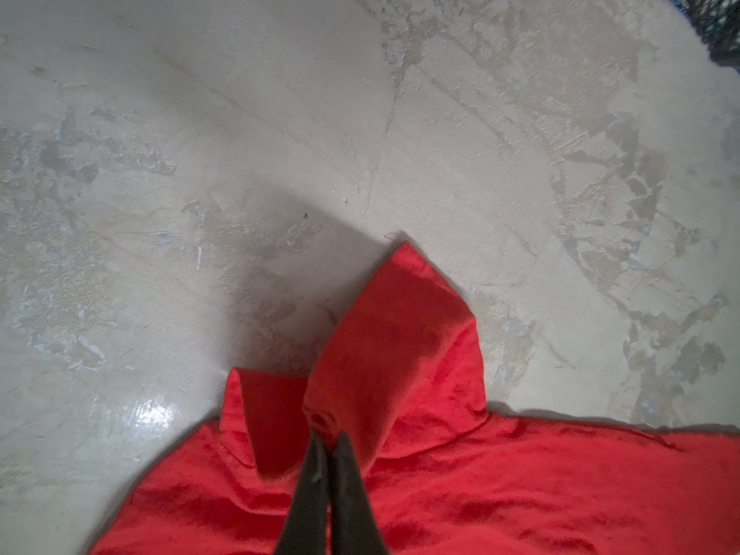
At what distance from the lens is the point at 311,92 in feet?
0.537

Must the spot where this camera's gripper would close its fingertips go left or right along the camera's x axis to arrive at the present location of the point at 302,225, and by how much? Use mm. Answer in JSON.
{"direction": "left", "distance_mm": 27}

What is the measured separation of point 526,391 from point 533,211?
127 mm

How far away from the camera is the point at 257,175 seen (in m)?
0.162

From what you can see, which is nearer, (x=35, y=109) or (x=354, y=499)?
(x=354, y=499)

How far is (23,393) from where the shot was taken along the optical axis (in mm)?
143

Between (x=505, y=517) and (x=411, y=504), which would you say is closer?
(x=411, y=504)

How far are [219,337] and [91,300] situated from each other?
6.7 cm

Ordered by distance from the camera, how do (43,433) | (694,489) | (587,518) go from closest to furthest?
(43,433) → (587,518) → (694,489)

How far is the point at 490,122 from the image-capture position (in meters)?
0.203

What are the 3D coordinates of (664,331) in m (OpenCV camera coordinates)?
(0.242, 0.041, 0.294)

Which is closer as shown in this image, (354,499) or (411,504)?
(354,499)

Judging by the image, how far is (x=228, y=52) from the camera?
14.7 cm

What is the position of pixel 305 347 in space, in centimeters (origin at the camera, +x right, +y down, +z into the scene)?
(-4.1, 4.0, 19.0)

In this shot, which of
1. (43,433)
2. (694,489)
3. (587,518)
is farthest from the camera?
(694,489)

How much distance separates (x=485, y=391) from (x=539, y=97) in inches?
7.52

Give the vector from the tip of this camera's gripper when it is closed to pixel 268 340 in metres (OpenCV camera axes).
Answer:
(-0.049, -0.013, 0.087)

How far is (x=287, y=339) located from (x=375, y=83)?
0.148 m

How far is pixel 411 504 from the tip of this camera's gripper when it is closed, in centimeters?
18.6

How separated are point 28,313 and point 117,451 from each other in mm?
86

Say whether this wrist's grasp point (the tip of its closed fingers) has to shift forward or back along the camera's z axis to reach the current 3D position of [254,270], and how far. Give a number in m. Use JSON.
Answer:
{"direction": "forward", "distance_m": 0.077}

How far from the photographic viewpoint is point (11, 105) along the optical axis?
0.120 m

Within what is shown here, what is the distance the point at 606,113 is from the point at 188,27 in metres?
0.264

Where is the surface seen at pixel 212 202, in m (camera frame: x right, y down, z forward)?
(-0.086, -0.038, 0.157)

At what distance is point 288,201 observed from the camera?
0.170 m

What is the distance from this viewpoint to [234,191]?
160 millimetres

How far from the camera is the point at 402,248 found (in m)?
0.197
